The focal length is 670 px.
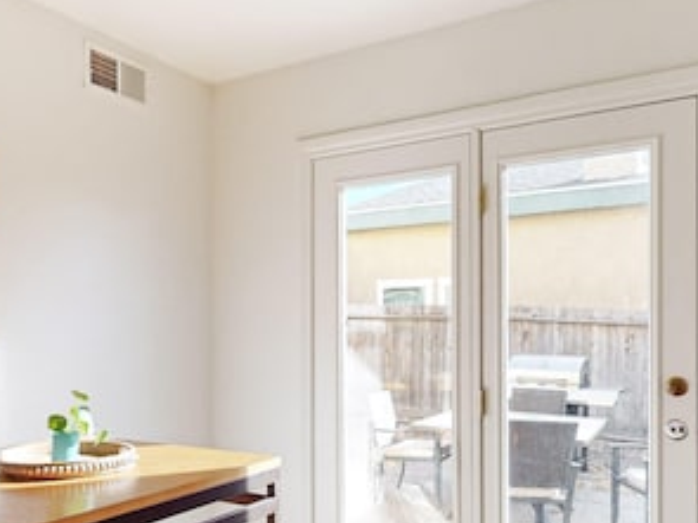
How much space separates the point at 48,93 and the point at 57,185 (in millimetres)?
333

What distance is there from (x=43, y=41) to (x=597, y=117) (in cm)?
200

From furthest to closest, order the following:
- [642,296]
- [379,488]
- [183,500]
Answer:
[379,488] > [642,296] > [183,500]

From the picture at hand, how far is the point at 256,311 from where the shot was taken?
121 inches

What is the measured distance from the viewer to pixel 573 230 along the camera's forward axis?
2.37m

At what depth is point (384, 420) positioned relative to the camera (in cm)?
273

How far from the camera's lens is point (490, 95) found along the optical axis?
8.42 feet

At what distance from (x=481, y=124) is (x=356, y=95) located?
0.60 meters

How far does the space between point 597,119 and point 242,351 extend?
179 cm

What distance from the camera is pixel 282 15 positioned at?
2.64m

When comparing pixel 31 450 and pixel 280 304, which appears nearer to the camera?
pixel 31 450

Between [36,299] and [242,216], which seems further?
[242,216]

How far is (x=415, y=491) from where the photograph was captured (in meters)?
2.62

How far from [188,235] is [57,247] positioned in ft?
2.27

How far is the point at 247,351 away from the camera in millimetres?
3078

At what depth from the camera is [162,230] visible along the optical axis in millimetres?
2966

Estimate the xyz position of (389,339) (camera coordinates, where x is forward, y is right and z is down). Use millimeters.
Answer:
(2737, 165, 332)

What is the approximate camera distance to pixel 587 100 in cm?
235

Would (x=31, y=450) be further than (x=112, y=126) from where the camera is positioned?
No

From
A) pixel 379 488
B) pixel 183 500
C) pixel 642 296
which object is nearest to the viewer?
pixel 183 500

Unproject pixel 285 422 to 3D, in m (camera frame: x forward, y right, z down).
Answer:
(2.93, -0.29, 0.73)

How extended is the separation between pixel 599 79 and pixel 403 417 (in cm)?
145

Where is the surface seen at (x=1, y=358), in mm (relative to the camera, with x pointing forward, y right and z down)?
(2261, -1196, 340)
